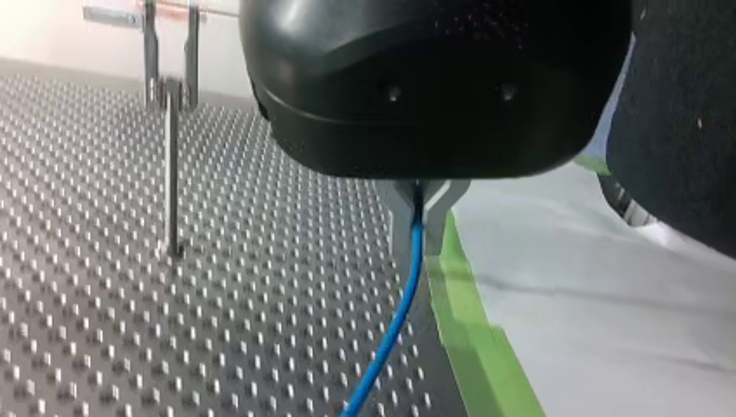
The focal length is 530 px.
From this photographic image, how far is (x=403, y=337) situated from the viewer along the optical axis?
35.5 centimetres

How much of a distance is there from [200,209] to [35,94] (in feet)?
1.009

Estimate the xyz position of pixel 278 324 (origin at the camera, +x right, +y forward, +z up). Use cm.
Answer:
(-6.2, 34.2, -6.4)

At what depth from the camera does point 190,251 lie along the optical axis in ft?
1.290

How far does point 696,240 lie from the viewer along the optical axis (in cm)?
64.2

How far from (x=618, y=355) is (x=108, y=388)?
34.1cm

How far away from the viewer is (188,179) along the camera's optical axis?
1.608 feet

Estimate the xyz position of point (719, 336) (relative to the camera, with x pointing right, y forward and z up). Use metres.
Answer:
(0.294, 0.449, -0.095)

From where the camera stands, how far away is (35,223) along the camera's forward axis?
38.5 cm

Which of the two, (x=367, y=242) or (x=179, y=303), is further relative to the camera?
(x=367, y=242)

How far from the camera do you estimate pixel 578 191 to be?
2.313ft

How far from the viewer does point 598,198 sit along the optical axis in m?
0.703

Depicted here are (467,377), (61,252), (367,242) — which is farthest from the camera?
(367,242)

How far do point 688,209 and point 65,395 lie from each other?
0.665 metres

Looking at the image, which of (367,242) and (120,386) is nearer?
(120,386)

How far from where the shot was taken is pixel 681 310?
47.7 centimetres

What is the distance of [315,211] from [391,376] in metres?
0.205

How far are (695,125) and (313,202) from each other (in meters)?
0.466

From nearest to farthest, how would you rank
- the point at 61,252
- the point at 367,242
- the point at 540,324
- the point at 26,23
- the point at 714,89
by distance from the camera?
the point at 61,252 < the point at 540,324 < the point at 367,242 < the point at 714,89 < the point at 26,23

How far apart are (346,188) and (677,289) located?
339mm

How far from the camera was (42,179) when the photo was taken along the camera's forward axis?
441mm

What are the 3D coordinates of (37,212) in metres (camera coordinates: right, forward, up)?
(-0.253, 0.397, 0.009)

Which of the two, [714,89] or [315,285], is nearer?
[315,285]
